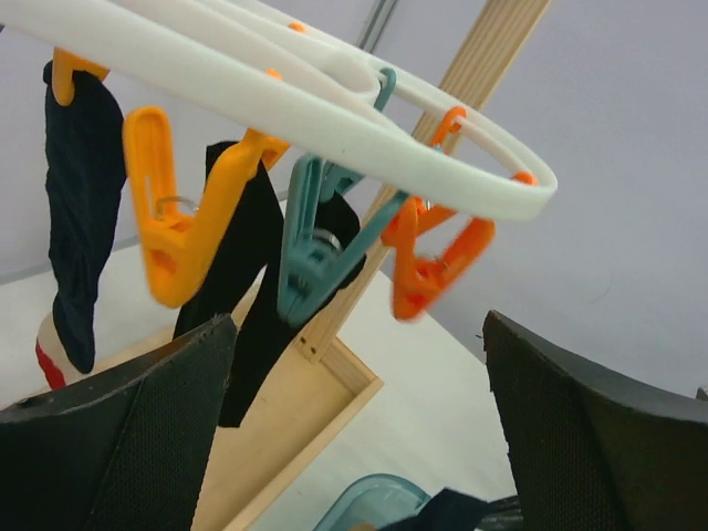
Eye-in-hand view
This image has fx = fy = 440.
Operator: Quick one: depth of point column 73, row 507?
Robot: ~7.1 cm
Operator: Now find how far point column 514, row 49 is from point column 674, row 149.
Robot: ~42.9 cm
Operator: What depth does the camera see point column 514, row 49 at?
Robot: ~37.7 cm
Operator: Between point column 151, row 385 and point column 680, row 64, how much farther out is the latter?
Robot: ~51.7 cm
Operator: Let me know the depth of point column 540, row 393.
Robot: ~9.8 cm
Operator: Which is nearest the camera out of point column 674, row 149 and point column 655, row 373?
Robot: point column 674, row 149
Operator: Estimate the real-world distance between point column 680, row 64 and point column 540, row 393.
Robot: ~73.1 cm
